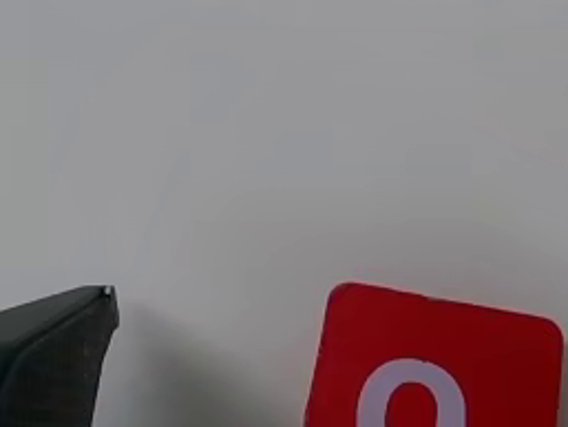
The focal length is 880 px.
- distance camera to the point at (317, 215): 118 millimetres
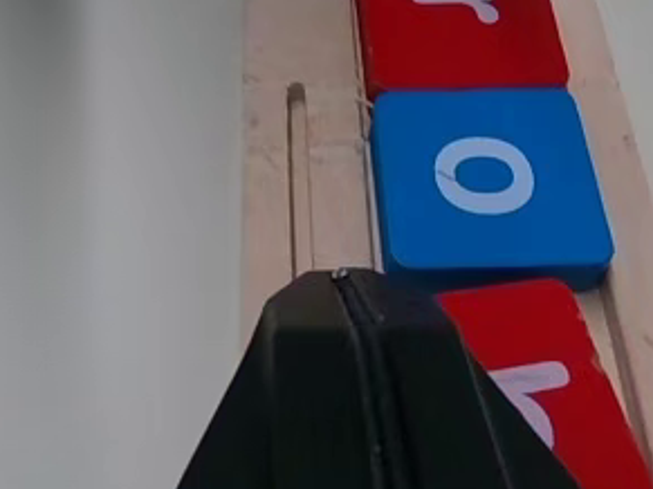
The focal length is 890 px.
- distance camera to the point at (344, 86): 147 millimetres
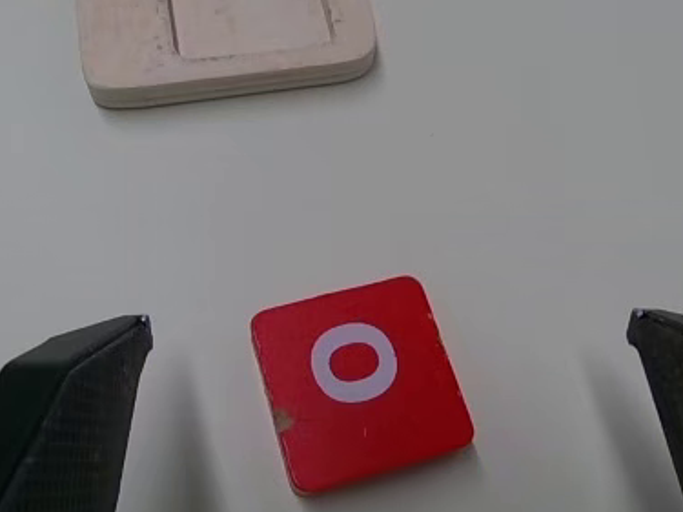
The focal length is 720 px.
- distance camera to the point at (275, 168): 144 millimetres
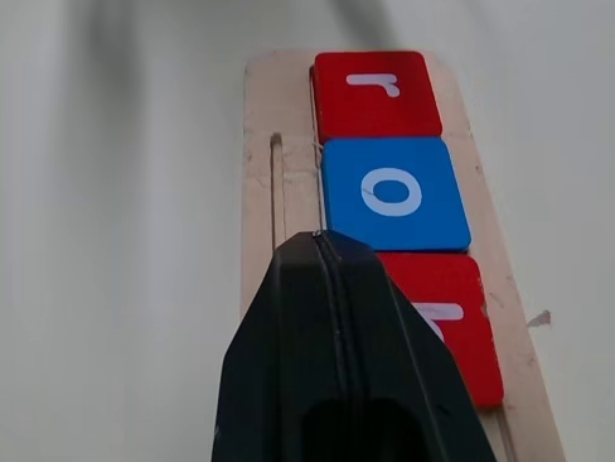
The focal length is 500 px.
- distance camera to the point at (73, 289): 120 millimetres
